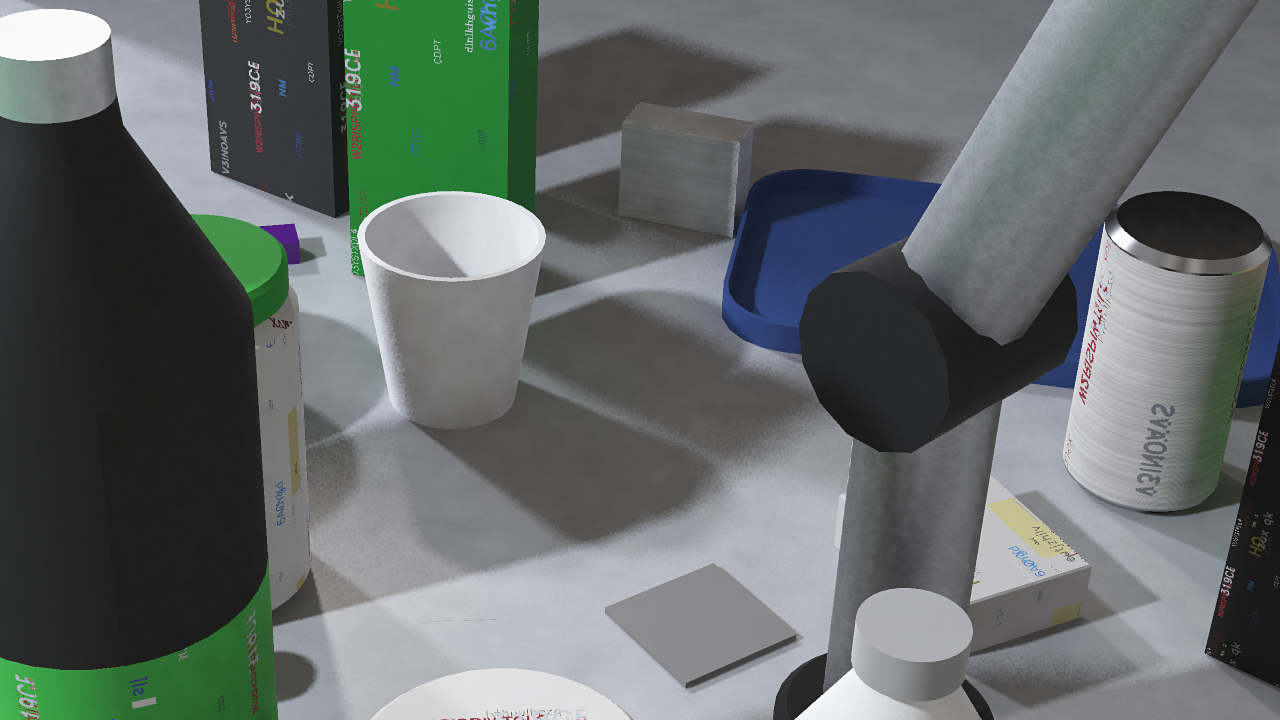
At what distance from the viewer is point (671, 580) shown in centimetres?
83.0

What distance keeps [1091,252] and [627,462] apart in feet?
1.006

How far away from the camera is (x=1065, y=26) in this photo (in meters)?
0.544

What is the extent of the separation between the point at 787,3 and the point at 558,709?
86.8 cm

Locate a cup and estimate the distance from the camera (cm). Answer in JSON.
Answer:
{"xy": [451, 321], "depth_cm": 87.9}

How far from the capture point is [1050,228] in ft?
1.894

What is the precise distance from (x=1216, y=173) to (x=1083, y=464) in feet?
1.105

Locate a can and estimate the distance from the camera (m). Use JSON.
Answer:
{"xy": [1164, 350], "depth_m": 0.842}

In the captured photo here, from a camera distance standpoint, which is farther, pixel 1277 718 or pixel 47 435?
pixel 1277 718

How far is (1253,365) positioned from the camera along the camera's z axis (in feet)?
3.237

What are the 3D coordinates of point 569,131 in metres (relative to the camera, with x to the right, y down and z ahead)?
(-0.039, -0.127, 1.173)

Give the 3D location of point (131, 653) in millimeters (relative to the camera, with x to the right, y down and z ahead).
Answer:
(-130, 75, 541)

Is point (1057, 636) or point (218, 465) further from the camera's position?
point (1057, 636)

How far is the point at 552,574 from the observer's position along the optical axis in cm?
83.4

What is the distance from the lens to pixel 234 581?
0.556 metres

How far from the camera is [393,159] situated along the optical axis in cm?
98.6

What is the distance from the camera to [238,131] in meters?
1.087

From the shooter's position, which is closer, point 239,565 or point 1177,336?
point 239,565

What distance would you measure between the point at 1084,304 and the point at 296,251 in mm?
384
